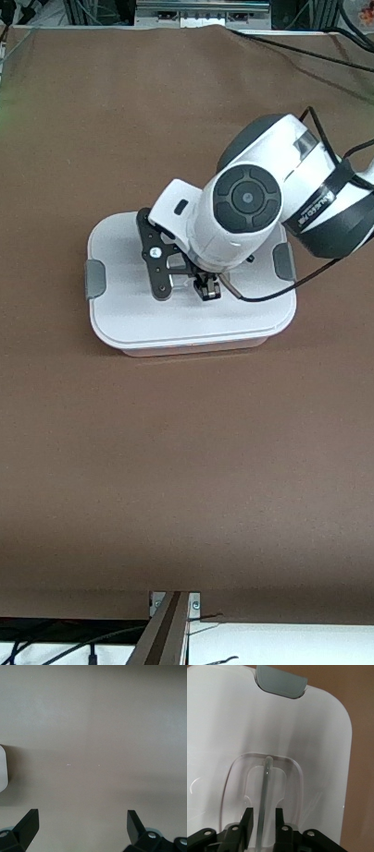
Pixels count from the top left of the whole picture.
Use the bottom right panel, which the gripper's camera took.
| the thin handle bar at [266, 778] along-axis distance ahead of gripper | 38 mm |
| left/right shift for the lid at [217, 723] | 64 mm to the left |
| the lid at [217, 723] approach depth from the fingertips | 48 mm |
